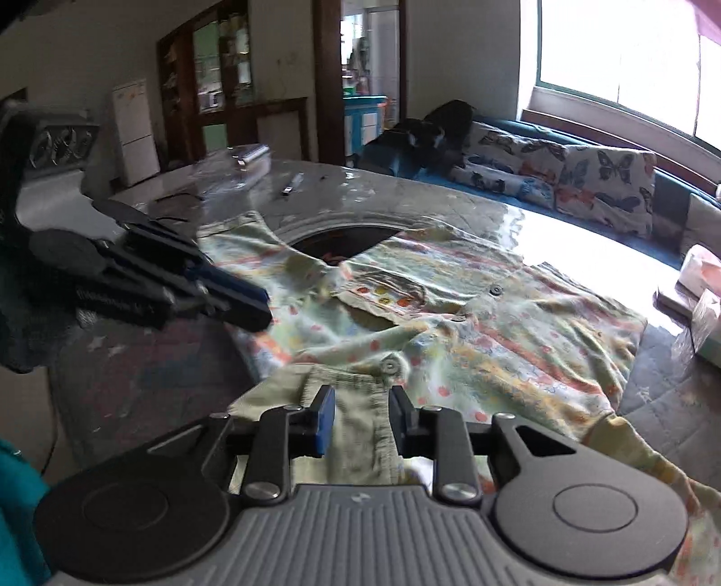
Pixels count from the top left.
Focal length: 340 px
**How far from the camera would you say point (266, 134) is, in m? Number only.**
2.758

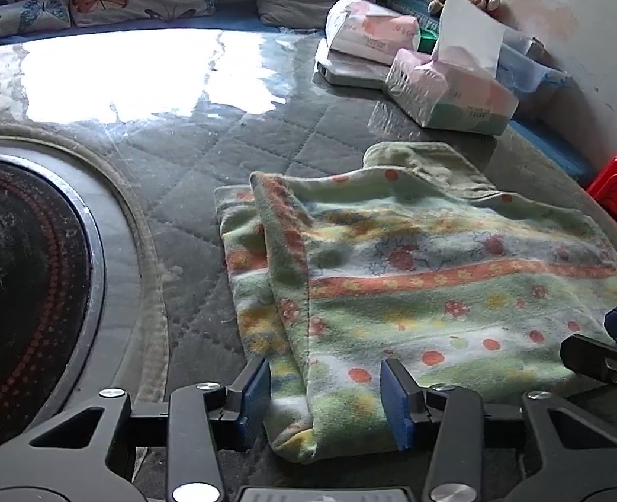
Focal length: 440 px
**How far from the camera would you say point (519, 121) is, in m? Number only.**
1.490

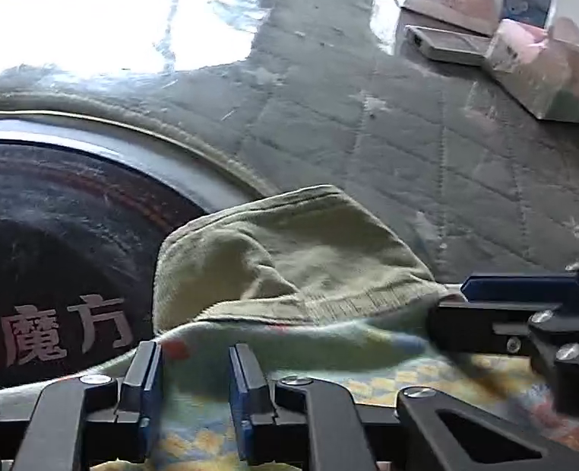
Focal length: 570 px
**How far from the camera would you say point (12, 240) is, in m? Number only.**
0.201

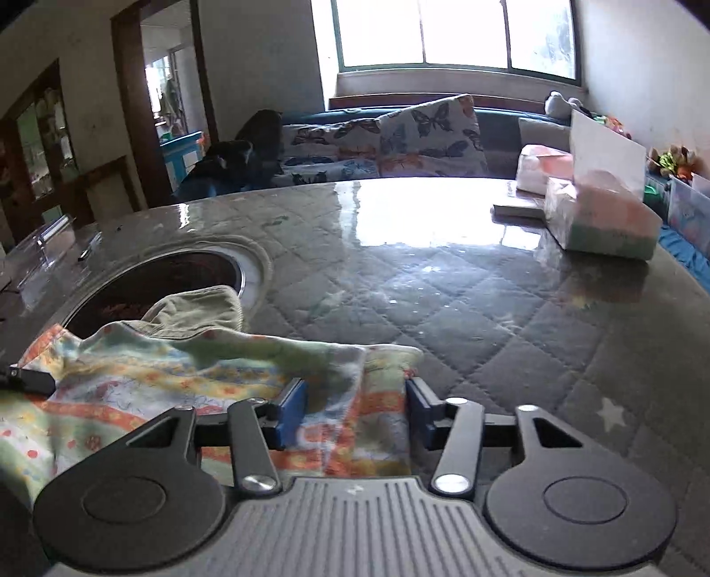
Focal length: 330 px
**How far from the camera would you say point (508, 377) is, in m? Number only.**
0.172

